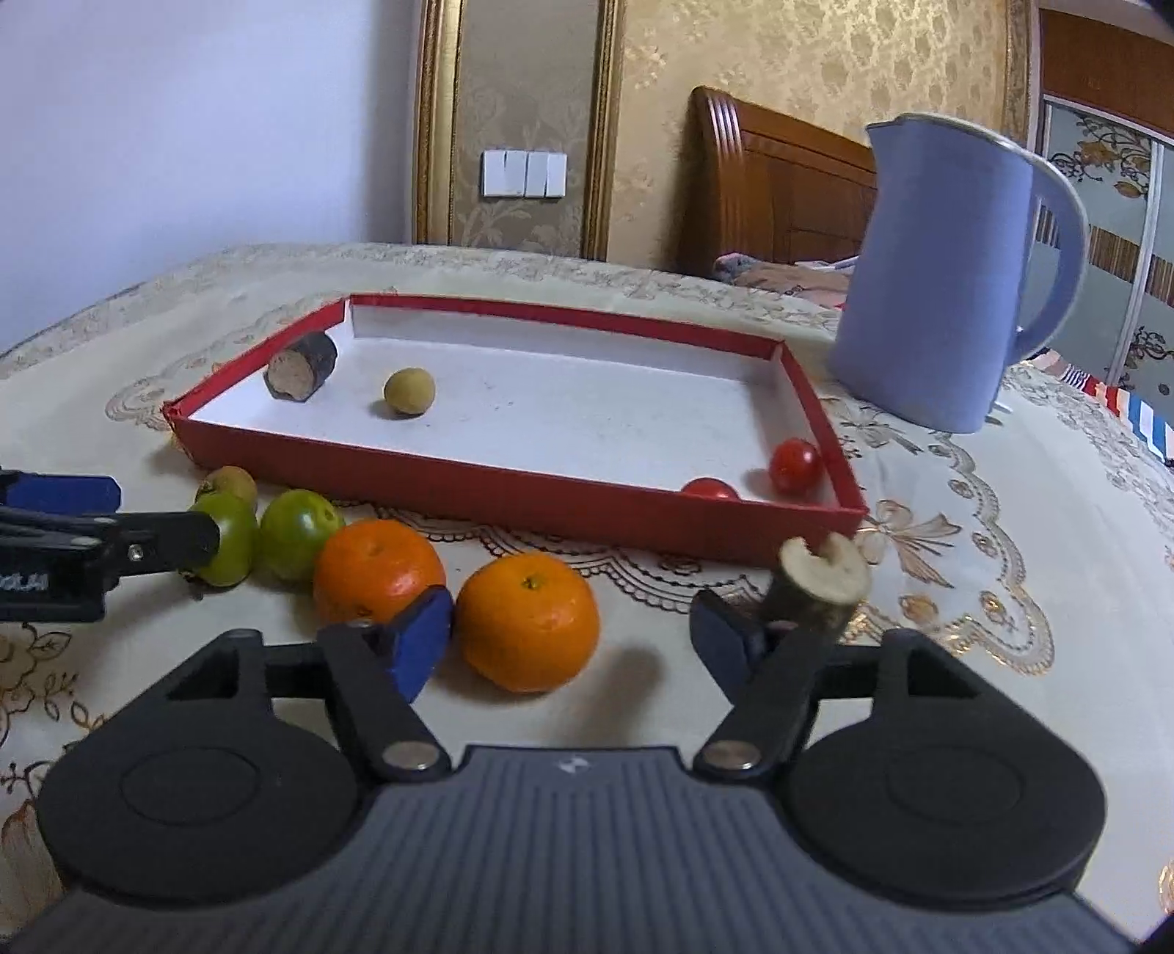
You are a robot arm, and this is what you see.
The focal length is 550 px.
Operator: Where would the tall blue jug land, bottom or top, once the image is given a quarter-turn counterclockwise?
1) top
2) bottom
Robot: 1) top
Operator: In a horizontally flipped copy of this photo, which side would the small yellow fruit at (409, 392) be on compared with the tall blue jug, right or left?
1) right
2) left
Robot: 1) right
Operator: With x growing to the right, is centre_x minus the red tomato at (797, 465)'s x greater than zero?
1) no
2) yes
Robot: 1) no
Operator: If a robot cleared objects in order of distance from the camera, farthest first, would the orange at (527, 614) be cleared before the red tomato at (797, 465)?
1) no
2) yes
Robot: 1) no
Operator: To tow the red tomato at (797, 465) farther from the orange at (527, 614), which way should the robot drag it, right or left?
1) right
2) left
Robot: 1) right
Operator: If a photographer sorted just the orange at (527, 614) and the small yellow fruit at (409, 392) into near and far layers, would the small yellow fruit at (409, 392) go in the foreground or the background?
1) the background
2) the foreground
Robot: 1) the background
